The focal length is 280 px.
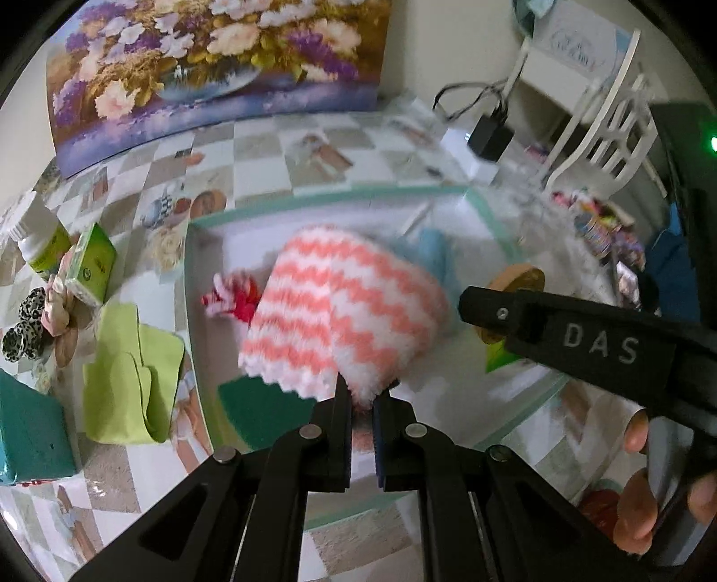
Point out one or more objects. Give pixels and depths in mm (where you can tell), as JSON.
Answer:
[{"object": "green boxes", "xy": [92, 268]}, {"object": "white shelf", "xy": [556, 83]}, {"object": "tray", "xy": [486, 208], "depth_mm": 268}]

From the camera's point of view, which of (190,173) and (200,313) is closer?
(200,313)

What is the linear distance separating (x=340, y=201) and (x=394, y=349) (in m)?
0.175

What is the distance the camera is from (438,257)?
0.211 metres

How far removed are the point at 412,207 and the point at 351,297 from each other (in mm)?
192

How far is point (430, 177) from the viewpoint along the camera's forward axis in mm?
322

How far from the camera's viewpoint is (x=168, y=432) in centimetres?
14.5

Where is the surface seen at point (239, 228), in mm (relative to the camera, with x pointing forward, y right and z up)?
(217, -102, 69)

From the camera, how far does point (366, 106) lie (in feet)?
1.263

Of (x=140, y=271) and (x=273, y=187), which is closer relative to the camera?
(x=140, y=271)

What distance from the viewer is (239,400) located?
0.446ft

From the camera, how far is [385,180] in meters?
0.298

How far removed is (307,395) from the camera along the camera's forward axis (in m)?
0.130

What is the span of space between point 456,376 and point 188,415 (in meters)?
0.203

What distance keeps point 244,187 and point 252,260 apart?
10.4cm

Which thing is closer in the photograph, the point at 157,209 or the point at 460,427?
the point at 460,427

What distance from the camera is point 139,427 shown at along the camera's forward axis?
0.131 meters

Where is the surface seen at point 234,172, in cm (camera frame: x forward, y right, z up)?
(26.5, -14.1, 15.5)
